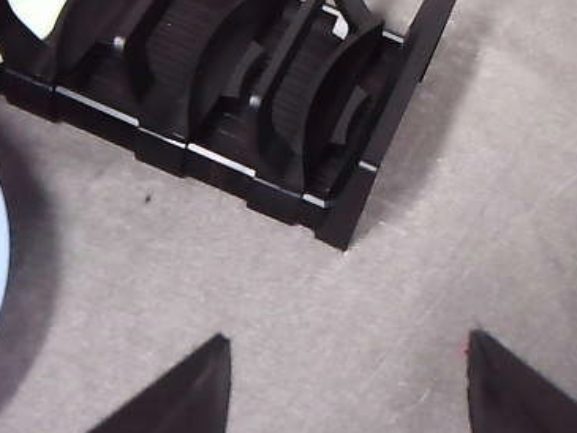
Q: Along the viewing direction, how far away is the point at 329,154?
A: Approximately 33.9 centimetres.
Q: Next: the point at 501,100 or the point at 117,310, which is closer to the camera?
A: The point at 117,310.
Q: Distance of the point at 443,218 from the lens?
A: Approximately 34.2 centimetres.
